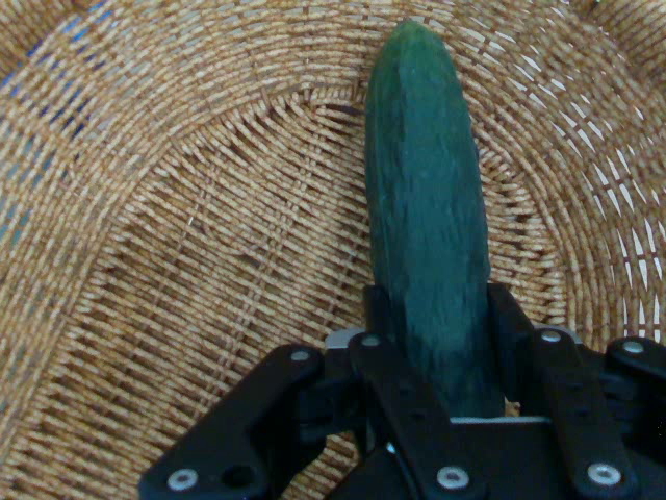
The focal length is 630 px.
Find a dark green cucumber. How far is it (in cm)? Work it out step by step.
Pixel: (430, 224)
Endpoints: (369, 225), (485, 215)
Size in the image = sqrt((485 - 369)^2 + (225 - 215)^2) = 116 px
Physical size ≈ 3.5 cm
Distance = focal length * physical size / size in the image = 630 * 3.5 / 116 = 19.0 cm
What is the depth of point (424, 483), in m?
0.091
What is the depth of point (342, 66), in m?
0.241
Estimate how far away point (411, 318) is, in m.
0.177
